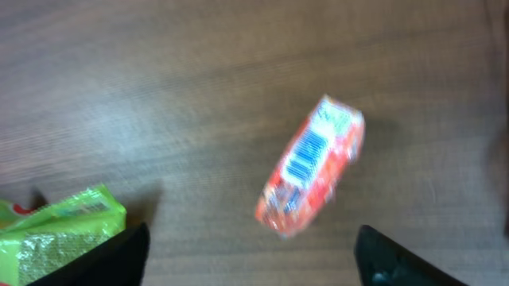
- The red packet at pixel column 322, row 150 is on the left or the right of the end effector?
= right
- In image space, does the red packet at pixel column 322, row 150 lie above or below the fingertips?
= above
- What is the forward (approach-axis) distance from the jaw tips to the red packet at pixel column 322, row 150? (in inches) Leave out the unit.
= 1.7
